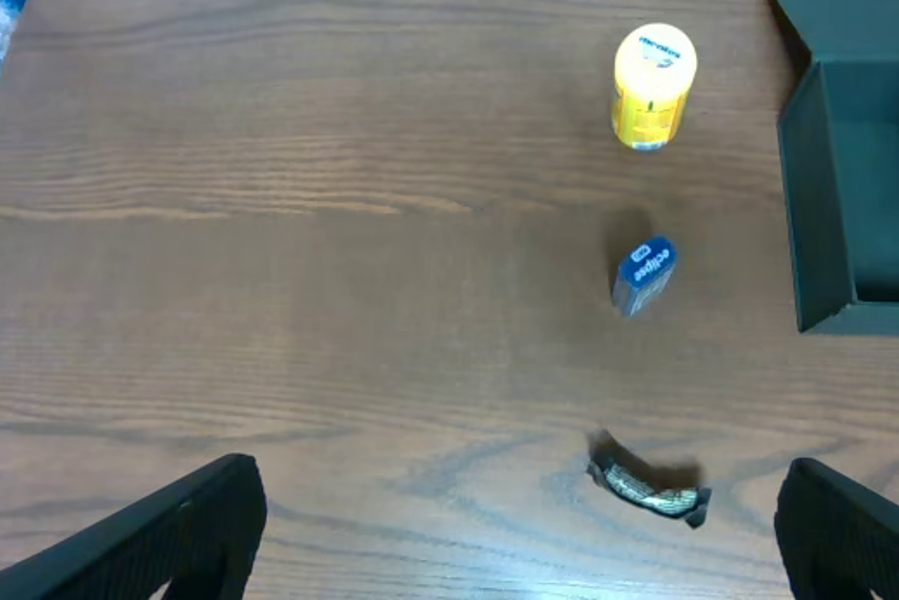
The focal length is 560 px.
The sideways direction that takes the gripper away from the dark snack at pixel <662, 489> is left.
To bring the small blue Eclipse gum pack at pixel <646, 267> to the horizontal middle of the image, push it to the left.
The way the small blue Eclipse gum pack at pixel <646, 267> must go, vertically in the frame, to land at the dark snack at pixel <662, 489> is down.
